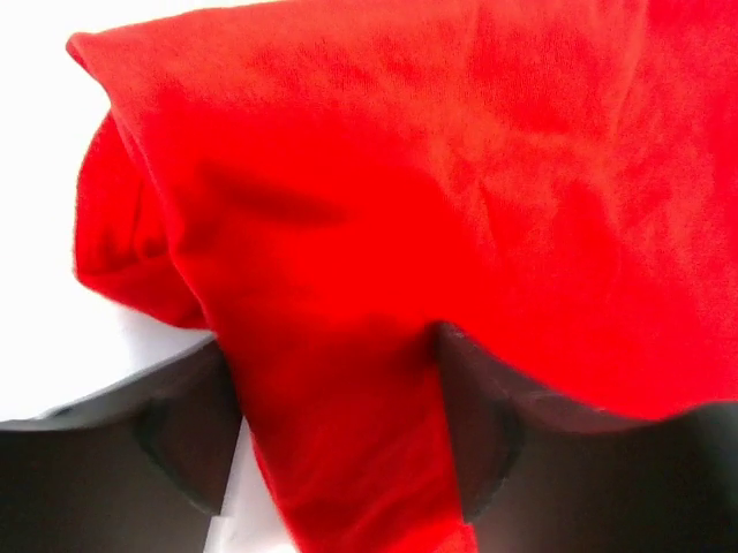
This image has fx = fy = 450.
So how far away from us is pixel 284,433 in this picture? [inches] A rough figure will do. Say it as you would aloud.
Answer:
five inches
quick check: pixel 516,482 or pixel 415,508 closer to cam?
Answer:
pixel 516,482
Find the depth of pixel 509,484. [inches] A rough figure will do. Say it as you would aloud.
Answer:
three inches
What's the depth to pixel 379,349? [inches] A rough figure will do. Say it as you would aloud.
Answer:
five inches
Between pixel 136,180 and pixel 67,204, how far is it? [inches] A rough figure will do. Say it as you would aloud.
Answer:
one inch
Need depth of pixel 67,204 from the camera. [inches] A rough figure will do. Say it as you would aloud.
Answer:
five inches
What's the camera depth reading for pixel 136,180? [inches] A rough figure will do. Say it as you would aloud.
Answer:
five inches
